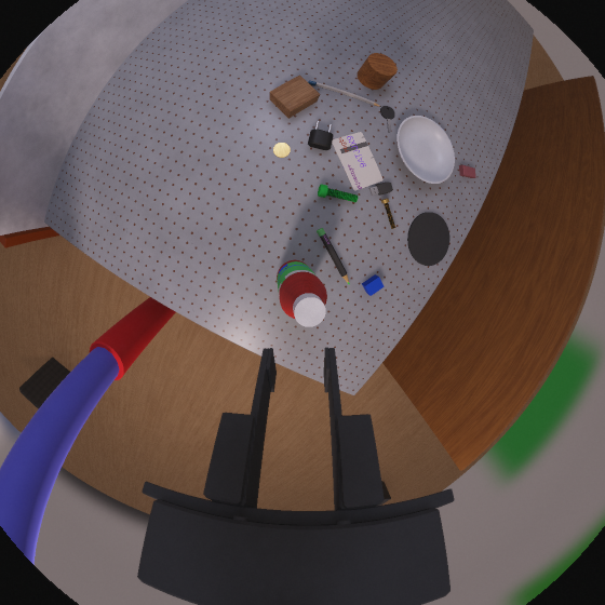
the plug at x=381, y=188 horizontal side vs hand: right
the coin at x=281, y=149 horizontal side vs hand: left
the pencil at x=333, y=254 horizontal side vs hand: right
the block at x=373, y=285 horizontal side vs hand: right
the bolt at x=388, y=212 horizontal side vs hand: right
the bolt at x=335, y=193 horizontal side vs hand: right
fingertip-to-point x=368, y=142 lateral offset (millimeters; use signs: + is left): -98
